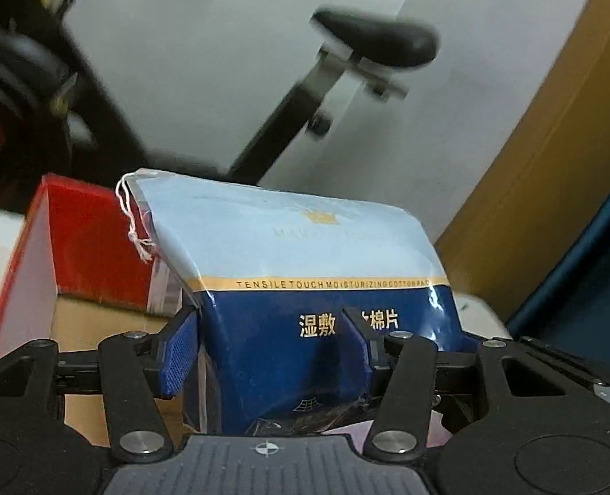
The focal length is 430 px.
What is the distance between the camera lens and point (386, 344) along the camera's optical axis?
0.108 meters

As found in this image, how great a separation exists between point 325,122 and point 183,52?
1.325 ft

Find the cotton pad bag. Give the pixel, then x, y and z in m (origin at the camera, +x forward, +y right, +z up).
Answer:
(311,287), at (0.163, 0.002, -0.015)

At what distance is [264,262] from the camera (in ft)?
0.525

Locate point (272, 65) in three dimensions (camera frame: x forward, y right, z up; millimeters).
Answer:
(1007, -78, 457)

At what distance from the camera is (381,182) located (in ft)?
3.157

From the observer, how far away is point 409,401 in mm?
76

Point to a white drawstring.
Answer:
(133, 231)

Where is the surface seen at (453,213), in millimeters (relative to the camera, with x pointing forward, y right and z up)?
(747, 270, 57)

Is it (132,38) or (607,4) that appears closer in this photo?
(607,4)

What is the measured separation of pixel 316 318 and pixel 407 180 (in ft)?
2.528

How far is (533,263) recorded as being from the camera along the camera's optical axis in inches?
31.47

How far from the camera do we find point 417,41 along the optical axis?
0.688 m

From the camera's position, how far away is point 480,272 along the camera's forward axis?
759 millimetres

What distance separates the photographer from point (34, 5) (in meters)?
0.522

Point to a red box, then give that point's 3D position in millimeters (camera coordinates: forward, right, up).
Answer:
(87, 242), at (318, -177, 2)

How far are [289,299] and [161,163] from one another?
2.384 feet

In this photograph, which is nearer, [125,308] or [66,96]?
[125,308]

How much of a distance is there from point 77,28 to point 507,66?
932 mm
